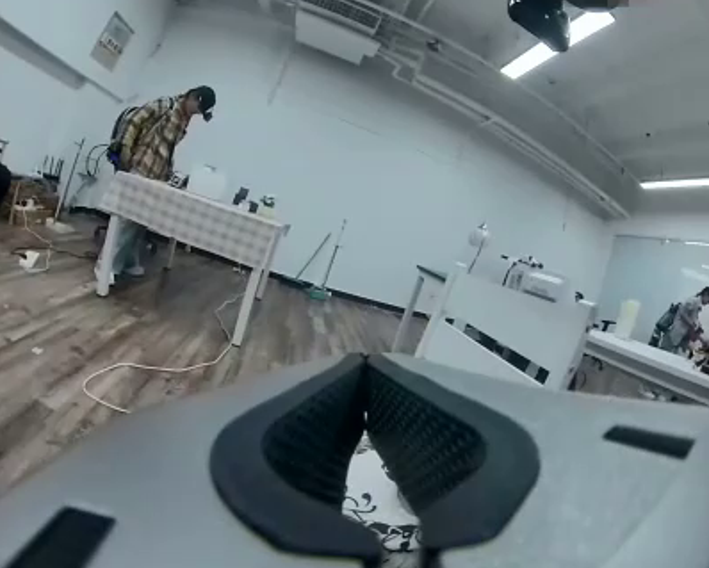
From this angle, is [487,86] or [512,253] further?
[512,253]

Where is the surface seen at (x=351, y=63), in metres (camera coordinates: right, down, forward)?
(-0.055, -2.813, 2.717)

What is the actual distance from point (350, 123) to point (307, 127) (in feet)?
1.785

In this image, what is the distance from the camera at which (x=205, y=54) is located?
2.318 meters

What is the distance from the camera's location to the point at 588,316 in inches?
12.57

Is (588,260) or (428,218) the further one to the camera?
(588,260)

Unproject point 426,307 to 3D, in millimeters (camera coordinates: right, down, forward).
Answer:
(1004, 342, 3744)

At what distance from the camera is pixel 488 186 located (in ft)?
11.529

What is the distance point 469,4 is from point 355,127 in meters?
2.017

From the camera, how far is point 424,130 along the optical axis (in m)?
3.149

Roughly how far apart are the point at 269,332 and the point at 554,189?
486.9cm

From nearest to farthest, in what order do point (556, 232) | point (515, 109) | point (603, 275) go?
point (515, 109), point (556, 232), point (603, 275)

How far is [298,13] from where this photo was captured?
188.0 cm

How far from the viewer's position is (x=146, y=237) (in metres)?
2.696

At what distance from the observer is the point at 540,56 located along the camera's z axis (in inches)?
58.95

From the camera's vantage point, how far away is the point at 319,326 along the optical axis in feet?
7.668

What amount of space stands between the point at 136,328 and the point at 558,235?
560.0cm

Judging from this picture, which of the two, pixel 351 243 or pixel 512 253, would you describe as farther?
pixel 512 253

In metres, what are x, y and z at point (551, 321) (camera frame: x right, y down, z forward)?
(0.311, 0.072, 0.378)

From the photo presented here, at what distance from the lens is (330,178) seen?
3.093m

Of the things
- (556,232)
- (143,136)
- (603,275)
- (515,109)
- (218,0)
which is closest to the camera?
(143,136)

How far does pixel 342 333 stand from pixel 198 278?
1407 mm

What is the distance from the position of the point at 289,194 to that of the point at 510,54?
342.7cm
